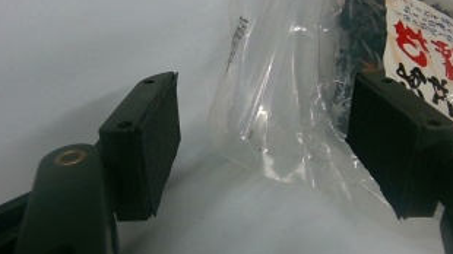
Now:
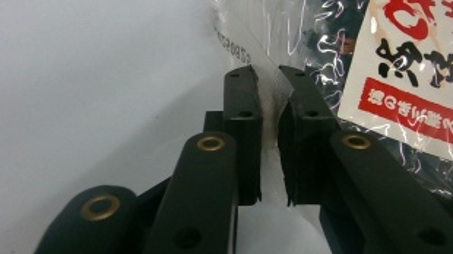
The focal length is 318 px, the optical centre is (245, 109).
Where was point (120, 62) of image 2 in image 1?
[222, 48]
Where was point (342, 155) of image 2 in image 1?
on the gripper
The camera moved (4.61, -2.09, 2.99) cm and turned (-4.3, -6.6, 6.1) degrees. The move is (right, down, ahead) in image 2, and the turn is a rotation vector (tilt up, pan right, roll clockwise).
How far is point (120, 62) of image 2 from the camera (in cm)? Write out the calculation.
Same point in image 1: (222, 48)
Lens distortion: small
With the camera's turn undone = (222, 48) rotated by (4.3, 6.6, -6.1) degrees = (251, 24)
Shift in x = 251 - 120 = 131 px
Pixels from centre = 251 - 245 = 6 px
Depth = (focal length × move right - pixels from centre × move ahead) / shift = (318 × 4.61 - 6 × 2.99) / 131 = (1465.98 - 17.94) / 131 = 1448.04 / 131 = 11.1 cm
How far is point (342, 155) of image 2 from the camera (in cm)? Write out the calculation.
Same point in image 1: it moves with the camera, so can't triangulate
Estimated depth ≈ 7.1 cm
